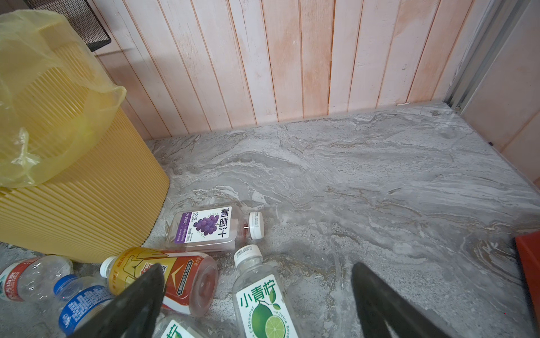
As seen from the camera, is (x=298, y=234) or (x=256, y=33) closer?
(x=298, y=234)

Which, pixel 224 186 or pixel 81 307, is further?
pixel 224 186

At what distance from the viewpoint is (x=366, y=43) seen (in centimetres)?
40.0

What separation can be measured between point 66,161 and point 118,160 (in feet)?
0.282

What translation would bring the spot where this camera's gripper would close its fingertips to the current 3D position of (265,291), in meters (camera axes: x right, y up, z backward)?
(0.011, -0.092, -0.135)

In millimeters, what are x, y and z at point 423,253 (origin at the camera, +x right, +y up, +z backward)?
(225, -111, -254)

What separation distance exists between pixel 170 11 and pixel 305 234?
1.616 ft

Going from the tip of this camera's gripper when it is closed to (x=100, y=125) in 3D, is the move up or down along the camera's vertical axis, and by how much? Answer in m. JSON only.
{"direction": "up", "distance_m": 0.103}

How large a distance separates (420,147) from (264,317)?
39.1cm

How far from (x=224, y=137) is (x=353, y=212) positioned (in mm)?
354

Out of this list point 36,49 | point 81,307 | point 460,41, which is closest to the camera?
point 36,49

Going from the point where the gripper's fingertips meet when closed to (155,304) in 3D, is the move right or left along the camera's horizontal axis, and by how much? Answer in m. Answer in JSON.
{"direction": "left", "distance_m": 0.043}

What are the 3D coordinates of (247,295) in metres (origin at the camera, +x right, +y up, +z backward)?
(-0.012, -0.148, -0.230)

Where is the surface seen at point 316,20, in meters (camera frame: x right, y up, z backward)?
(0.123, 0.277, -0.383)

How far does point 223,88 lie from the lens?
19.66 inches

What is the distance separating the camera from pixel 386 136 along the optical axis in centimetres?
39.8

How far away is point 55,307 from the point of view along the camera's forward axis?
0.319m

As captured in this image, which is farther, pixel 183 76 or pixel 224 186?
pixel 183 76

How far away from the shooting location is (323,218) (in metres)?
0.314

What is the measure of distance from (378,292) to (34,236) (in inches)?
15.88

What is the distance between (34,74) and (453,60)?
69.3cm

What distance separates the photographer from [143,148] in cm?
37.4

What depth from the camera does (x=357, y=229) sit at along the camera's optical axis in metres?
0.292

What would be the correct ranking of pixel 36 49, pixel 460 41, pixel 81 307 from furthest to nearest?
pixel 460 41 > pixel 81 307 > pixel 36 49

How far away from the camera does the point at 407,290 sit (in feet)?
0.766

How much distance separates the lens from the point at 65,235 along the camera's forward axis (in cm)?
26.8

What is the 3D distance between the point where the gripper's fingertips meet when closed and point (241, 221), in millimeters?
205
